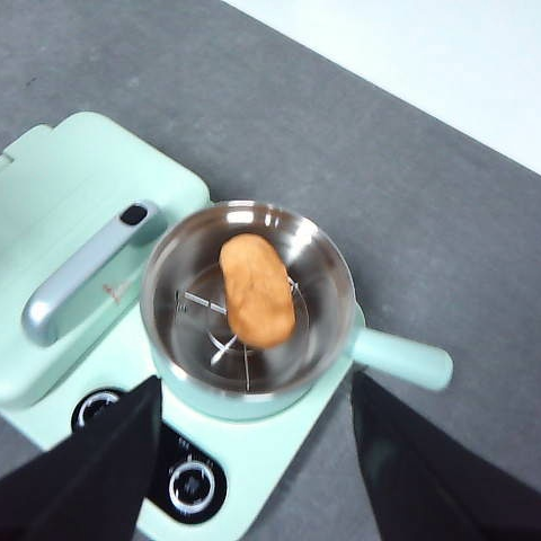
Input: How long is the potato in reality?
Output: It's 8.9 cm long.
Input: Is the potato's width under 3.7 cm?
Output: nope
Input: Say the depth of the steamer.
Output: 40.6 cm.
